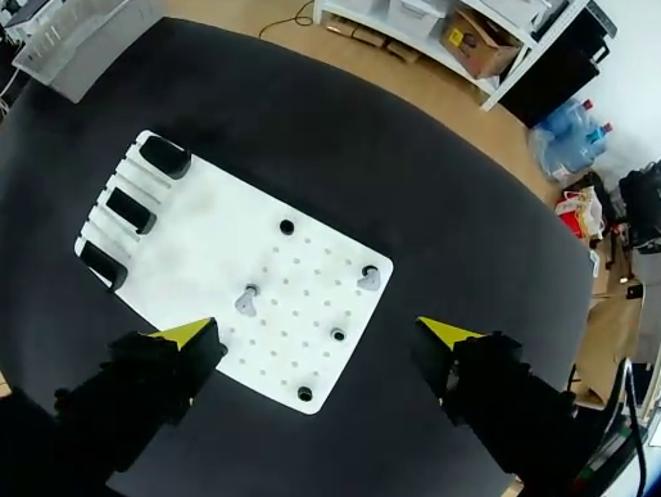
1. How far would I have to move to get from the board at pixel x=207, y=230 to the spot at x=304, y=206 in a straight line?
9.1 cm
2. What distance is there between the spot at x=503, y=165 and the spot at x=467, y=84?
55.4 cm
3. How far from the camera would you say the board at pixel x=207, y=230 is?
22.1 cm
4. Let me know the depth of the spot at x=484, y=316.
25.1 cm
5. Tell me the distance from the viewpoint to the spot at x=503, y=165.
120.0 cm
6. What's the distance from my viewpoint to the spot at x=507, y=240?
26.9 cm
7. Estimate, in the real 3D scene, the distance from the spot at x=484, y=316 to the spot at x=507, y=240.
9.3 cm
